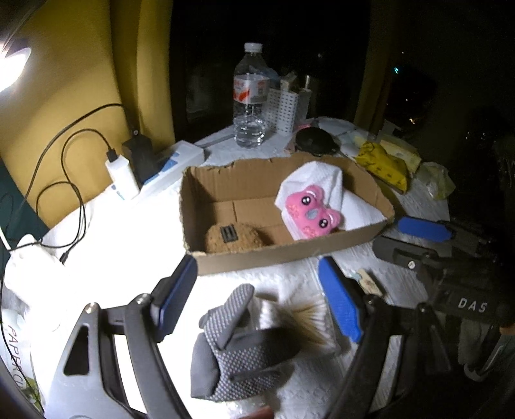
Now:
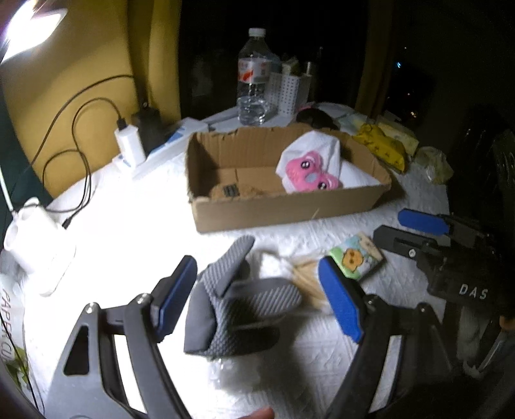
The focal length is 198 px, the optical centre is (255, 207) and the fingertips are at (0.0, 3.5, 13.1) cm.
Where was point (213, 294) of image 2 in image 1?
[215, 347]
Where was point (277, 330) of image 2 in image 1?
[277, 374]
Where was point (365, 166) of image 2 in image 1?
[368, 196]
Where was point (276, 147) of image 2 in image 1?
[276, 178]
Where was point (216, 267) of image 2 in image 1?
[217, 320]
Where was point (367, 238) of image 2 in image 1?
[367, 276]
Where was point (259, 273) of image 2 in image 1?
[259, 321]
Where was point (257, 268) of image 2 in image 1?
[257, 315]
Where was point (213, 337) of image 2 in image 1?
[218, 385]
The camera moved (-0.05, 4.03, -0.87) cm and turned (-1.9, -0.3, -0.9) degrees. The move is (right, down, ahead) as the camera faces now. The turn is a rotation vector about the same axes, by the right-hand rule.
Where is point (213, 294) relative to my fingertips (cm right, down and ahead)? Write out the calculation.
Match in image 1: (215, 347)
Lens distortion: too large to triangulate
Estimated depth ~ 14.1 cm
Right of the camera ~ -3.3 cm
Down from the camera ~ 6.7 cm
Offset = (right, down, depth) - fingertips = (-3.3, 6.7, 14.1) - (0.0, 3.5, 13.1) = (-3.3, 3.2, 1.0) cm
Between the fingers? no
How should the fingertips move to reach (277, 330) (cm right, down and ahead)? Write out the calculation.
Match in image 1: (277, 374)
Lens distortion: too large to triangulate
Estimated depth ~ 14.3 cm
Right of the camera ~ 1.8 cm
Down from the camera ~ 10.3 cm
Offset = (right, down, depth) - fingertips = (1.8, 10.3, 14.3) - (0.0, 3.5, 13.1) = (1.8, 6.8, 1.2) cm
Between the fingers? no
